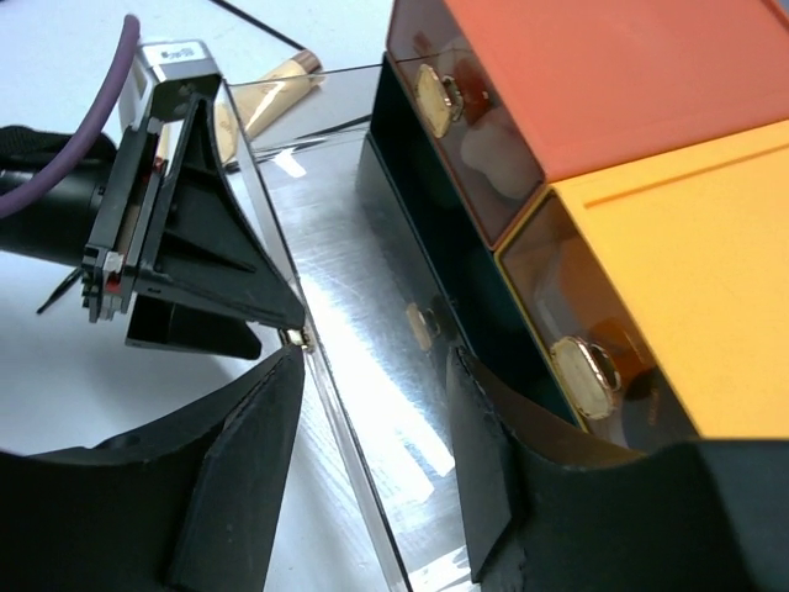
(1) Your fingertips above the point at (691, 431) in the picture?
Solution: Yes.
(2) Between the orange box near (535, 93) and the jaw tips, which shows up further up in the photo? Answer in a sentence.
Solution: In the photo, the orange box near (535, 93) appears further up.
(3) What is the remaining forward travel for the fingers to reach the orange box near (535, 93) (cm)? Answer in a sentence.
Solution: Counting only the direction the gripper points, the orange box near (535, 93) is ahead of the jaw tips by 14.8 cm.
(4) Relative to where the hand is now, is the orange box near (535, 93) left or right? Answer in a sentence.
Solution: To center on the orange box near (535, 93), the arm must translate right.
